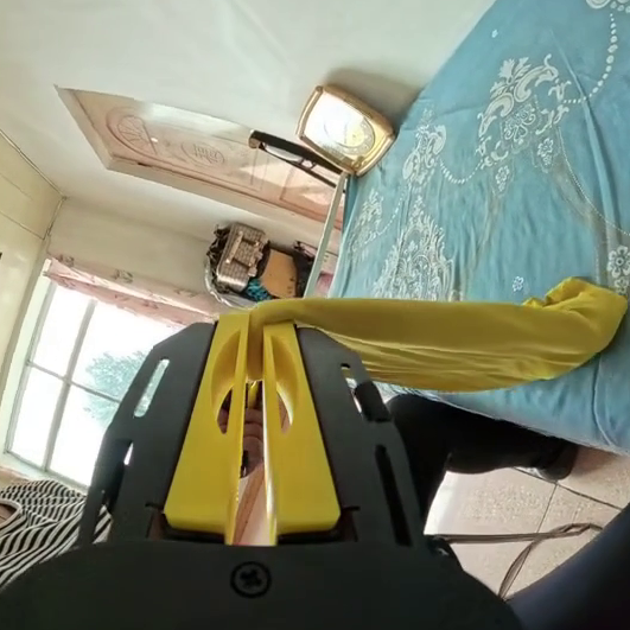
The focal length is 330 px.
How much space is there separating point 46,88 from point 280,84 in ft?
5.689

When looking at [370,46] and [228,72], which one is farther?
[228,72]

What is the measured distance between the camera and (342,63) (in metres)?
1.206

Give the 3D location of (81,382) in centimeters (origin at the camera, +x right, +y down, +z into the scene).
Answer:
(-321.1, 94.9, 378.0)

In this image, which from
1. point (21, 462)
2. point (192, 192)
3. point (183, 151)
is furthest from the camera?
point (21, 462)

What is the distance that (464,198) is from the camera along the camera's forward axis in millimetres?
802

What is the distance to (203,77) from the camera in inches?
56.14

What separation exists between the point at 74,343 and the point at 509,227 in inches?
193.13

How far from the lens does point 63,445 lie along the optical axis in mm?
3640

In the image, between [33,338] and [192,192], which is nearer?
[192,192]

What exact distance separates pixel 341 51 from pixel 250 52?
42.1 cm

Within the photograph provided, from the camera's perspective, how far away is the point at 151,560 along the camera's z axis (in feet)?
0.137

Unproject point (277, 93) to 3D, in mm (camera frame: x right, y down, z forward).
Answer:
(-152, -1130, 1474)

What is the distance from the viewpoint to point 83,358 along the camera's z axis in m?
3.804

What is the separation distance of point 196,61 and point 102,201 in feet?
9.806

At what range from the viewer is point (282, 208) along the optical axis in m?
3.023

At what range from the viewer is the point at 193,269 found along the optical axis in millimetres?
3915

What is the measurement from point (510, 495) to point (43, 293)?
5274mm

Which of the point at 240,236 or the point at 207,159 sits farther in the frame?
the point at 240,236

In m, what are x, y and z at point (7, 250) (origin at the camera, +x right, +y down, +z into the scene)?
(-3.598, -0.807, 2.781)

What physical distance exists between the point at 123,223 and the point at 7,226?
4.924ft

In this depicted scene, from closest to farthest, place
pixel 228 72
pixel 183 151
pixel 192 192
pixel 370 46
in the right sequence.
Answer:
pixel 370 46, pixel 228 72, pixel 183 151, pixel 192 192

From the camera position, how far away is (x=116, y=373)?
390.0 centimetres
